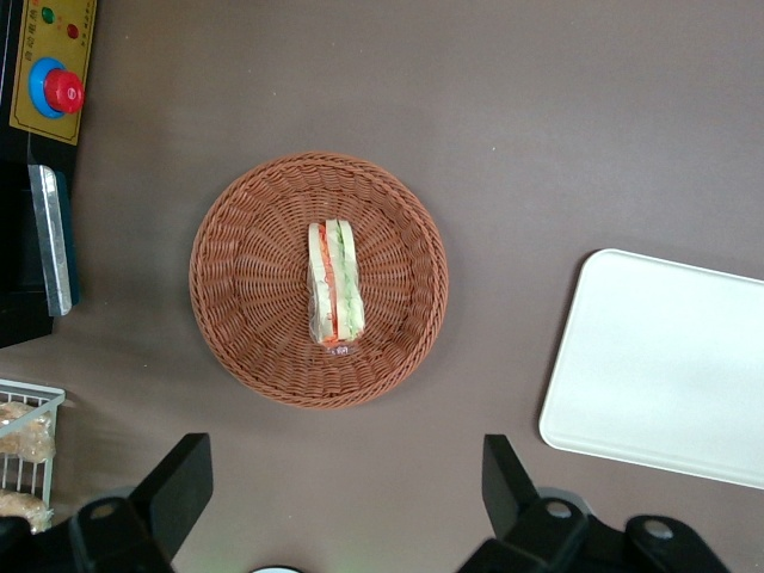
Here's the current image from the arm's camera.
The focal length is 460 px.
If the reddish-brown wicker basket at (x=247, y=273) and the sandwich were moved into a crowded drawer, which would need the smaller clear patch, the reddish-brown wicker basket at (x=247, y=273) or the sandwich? The sandwich.
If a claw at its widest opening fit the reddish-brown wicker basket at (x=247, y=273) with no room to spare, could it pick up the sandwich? Yes.
